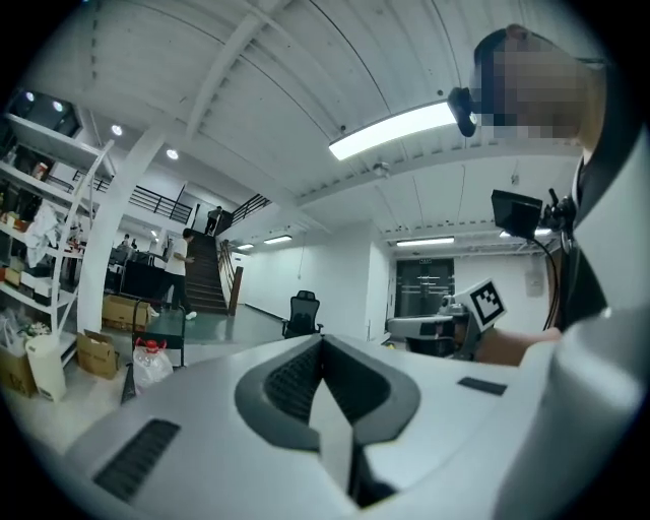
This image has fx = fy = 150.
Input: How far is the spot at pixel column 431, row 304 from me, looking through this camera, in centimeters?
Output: 415.3cm
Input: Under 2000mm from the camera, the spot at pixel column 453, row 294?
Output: nope
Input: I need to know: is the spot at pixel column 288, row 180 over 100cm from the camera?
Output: yep
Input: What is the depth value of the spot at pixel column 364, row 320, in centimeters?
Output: 274.4cm
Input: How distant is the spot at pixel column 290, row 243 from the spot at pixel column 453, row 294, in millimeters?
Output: 5282mm
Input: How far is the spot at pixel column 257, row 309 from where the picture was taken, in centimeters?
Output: 491.6cm
